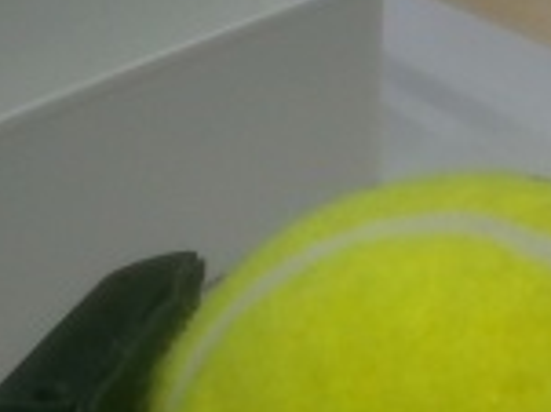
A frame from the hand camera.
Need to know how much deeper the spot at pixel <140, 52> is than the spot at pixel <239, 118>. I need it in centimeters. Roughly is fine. About 7 cm further away.
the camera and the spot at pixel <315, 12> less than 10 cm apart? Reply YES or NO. NO
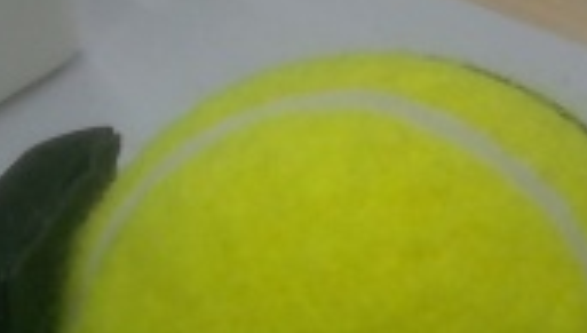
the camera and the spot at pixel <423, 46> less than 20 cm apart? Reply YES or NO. NO
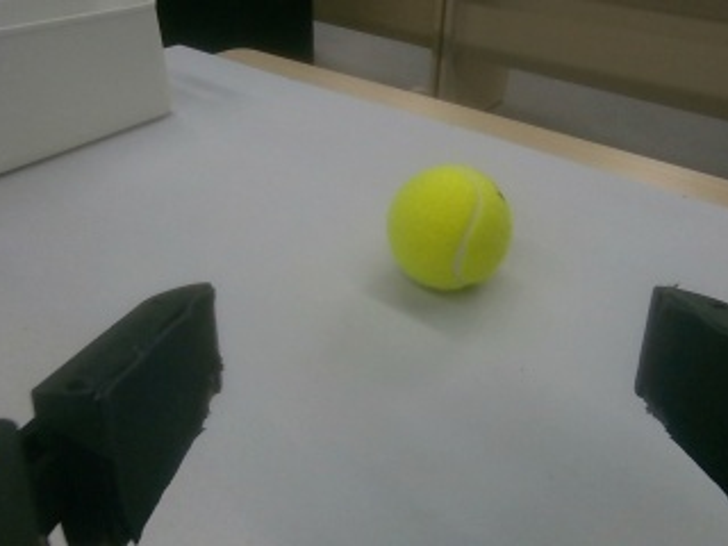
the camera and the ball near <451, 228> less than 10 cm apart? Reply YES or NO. NO
